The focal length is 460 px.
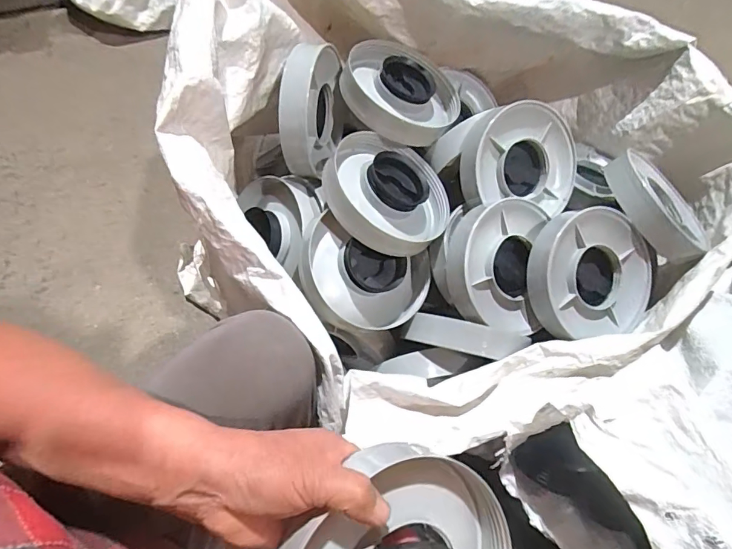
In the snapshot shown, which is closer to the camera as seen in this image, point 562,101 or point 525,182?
point 525,182

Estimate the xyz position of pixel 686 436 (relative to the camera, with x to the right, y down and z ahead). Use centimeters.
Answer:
(28.8, 14.6, 41.2)

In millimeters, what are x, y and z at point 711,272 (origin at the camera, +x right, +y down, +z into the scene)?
(374, -2, 498)

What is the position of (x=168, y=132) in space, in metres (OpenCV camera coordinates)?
(-0.177, -0.127, 0.412)

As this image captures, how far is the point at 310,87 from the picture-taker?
52.3 cm

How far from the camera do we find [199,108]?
43.8cm

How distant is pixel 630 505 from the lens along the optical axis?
1.235 feet

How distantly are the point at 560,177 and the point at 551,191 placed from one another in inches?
0.85

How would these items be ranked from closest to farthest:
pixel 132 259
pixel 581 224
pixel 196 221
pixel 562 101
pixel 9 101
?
pixel 196 221 < pixel 581 224 < pixel 562 101 < pixel 132 259 < pixel 9 101

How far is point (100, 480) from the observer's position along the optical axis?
0.275 meters

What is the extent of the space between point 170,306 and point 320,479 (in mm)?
723

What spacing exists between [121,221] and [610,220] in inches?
37.75

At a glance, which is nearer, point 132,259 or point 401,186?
point 401,186

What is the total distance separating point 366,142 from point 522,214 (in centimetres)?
20.6

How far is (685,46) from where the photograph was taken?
60.5 centimetres

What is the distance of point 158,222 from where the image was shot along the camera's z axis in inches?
40.05

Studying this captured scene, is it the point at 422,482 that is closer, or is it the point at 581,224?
the point at 422,482

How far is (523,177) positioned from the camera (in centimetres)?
58.4

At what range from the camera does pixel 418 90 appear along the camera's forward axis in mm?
601

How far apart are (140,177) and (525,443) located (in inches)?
39.97

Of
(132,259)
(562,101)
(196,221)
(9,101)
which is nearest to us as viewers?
(196,221)

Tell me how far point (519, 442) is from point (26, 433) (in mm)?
416

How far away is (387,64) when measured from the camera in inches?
22.66
